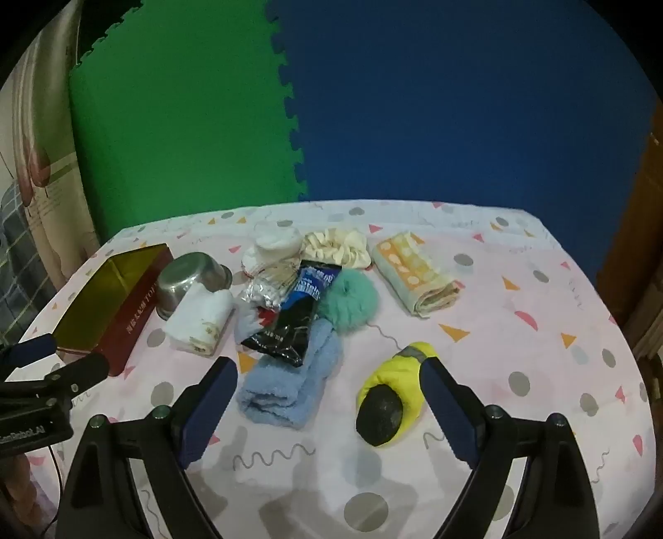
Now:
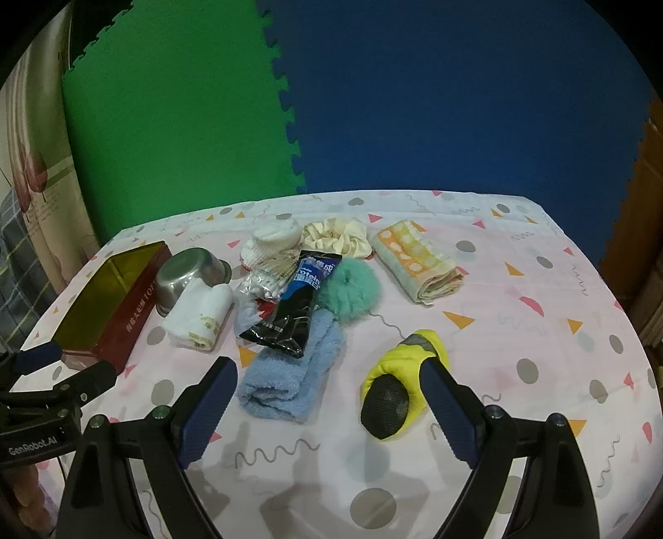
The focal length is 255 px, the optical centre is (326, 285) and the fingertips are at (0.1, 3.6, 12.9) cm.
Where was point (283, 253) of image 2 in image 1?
[284, 262]
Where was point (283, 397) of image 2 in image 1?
[281, 404]
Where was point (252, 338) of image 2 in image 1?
[252, 346]
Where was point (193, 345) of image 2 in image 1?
[193, 349]
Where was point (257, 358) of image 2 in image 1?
[257, 365]
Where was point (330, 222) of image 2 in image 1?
[330, 232]
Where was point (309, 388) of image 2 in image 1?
[307, 395]
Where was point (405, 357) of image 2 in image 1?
[400, 369]
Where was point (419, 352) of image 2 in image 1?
[414, 364]
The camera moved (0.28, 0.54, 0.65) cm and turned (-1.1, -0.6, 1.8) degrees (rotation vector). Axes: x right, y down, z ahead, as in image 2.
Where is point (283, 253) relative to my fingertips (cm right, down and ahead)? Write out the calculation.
Match in image 1: (284, 262)
Lens distortion: small
With the camera's turn undone = (284, 262) rotated by (1.1, 0.6, -1.8) degrees = (286, 258)
Shift in y = 258 - 253 = 5 px, too small to triangulate
Depth ≈ 29.0 cm
Right of the camera = (x - centre x) × depth / focal length = (283 - 326) × 29.0 / 255 = -4.9 cm
Down from the camera = (y - centre y) × depth / focal length = (253 - 285) × 29.0 / 255 = -3.6 cm
Offset = (right, down, depth) - fingertips = (-4.9, -3.6, 29.0) - (0.1, 3.6, 12.9) = (-5.0, -7.2, 16.1) cm
Would closing now pinch that exact spot? no
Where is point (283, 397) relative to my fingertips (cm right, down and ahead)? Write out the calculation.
Match in image 1: (281, 404)
Lens distortion: small
With the camera's turn undone = (281, 404) rotated by (1.1, 0.6, -1.8) degrees = (288, 399)
Shift in x = 288 - 283 = 5 px, too small to triangulate
Depth ≈ 17.1 cm
Right of the camera ≈ -3.2 cm
Down from the camera ≈ 8.2 cm
Offset = (right, down, depth) - fingertips = (-3.2, 8.2, 17.1) - (0.1, 3.6, 12.9) = (-3.3, 4.6, 4.2) cm
Would closing now pinch that exact spot? no
